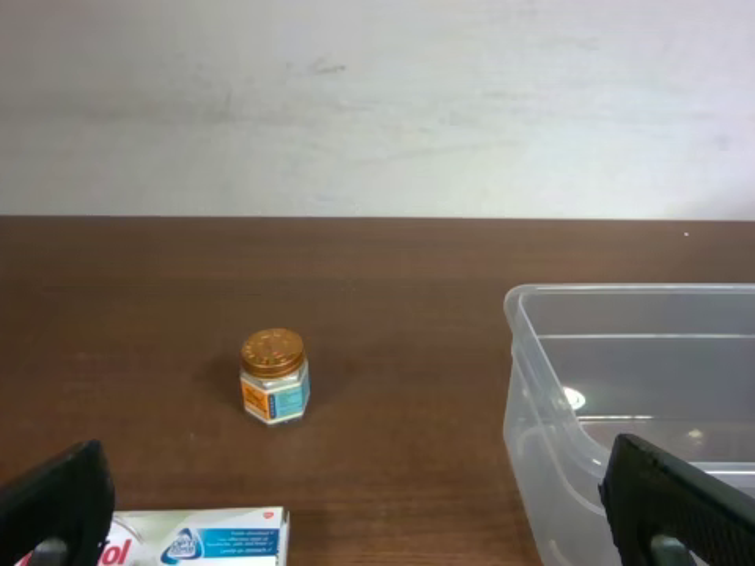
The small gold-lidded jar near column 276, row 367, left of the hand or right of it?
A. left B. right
A

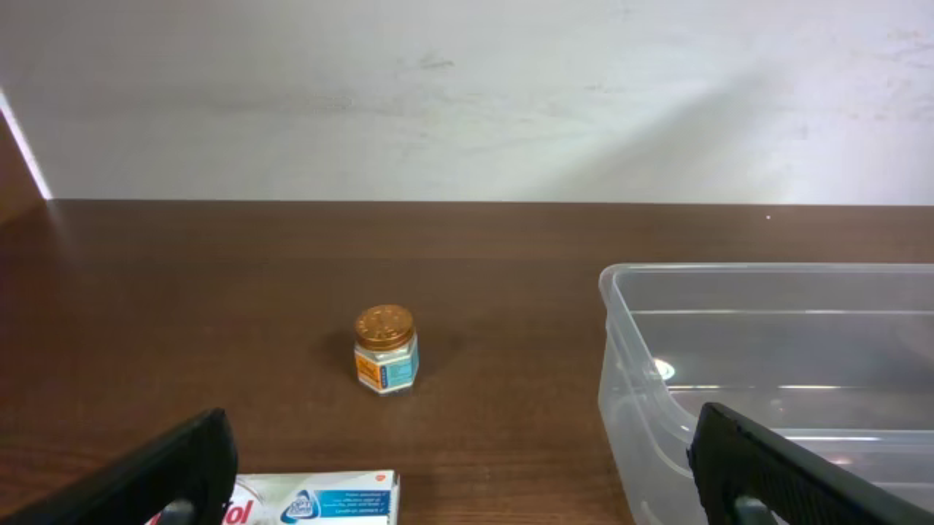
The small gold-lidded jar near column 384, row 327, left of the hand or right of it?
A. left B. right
A

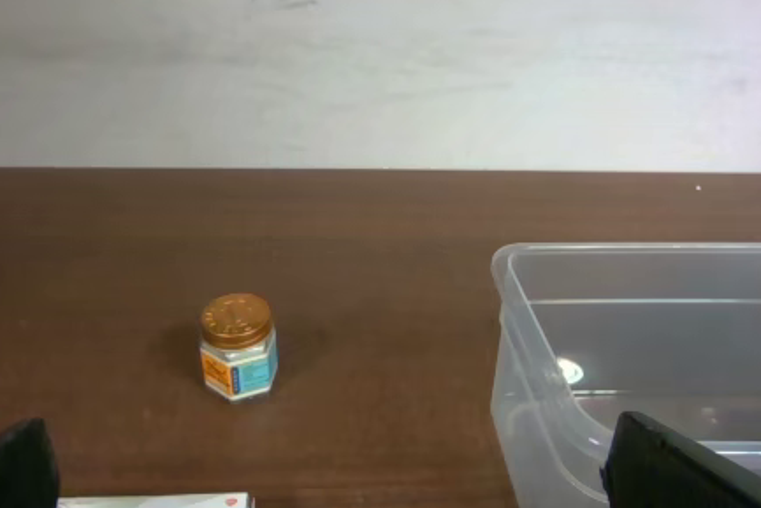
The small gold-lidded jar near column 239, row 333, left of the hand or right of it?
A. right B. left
B

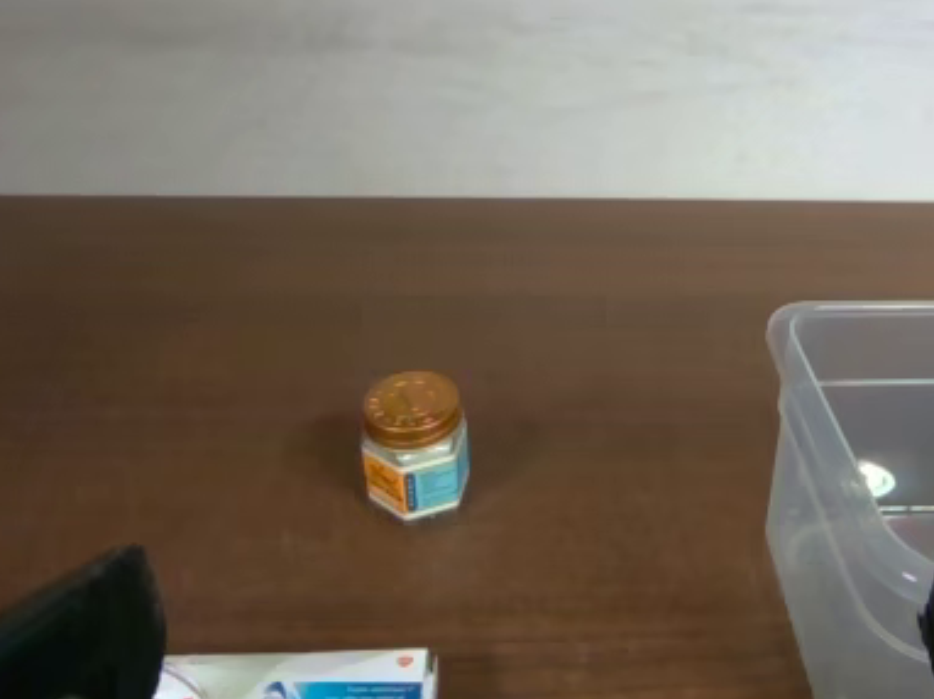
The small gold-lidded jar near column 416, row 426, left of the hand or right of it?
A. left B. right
A

